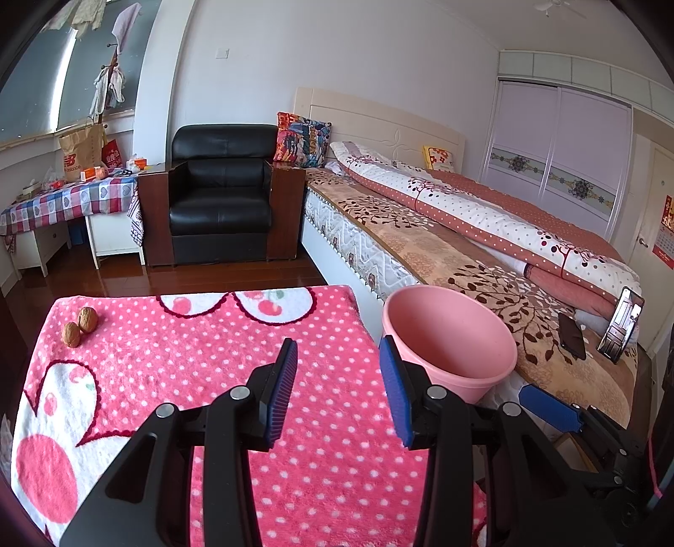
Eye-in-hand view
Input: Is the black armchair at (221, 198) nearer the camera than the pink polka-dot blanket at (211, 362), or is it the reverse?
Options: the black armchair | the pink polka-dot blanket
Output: the pink polka-dot blanket
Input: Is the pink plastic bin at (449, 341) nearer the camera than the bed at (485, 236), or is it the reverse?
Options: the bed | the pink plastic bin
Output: the pink plastic bin
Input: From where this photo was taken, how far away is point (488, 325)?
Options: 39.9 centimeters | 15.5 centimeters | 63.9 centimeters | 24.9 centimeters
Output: 39.9 centimeters
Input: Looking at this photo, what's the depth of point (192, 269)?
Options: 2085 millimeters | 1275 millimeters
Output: 1275 millimeters
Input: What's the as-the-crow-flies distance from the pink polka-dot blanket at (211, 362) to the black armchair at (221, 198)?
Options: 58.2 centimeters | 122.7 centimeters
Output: 122.7 centimeters
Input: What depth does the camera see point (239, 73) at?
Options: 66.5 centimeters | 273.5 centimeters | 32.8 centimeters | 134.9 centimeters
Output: 134.9 centimeters
